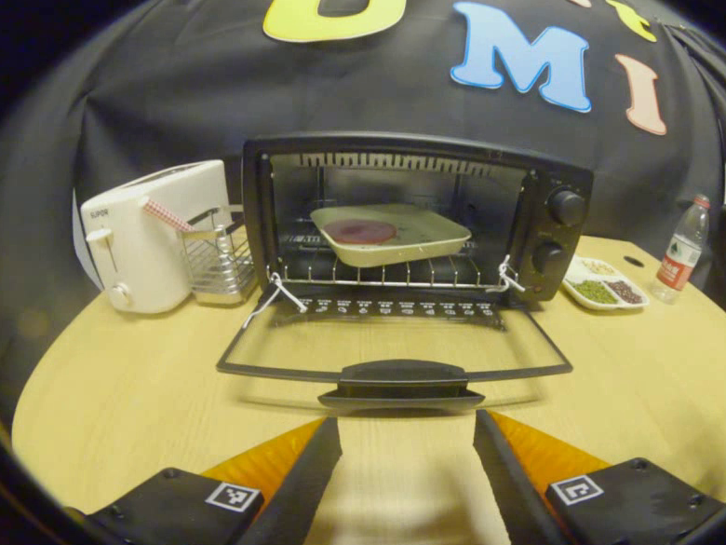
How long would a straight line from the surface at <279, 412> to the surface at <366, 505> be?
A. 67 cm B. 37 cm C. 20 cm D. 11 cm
D
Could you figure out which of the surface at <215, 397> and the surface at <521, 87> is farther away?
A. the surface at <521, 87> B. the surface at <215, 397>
A
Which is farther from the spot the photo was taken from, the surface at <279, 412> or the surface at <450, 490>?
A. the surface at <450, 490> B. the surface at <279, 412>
B
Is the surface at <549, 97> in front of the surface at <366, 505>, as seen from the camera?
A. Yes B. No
B
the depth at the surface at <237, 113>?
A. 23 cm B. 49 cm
B
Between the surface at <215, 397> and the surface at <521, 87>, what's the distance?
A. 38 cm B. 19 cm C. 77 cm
C
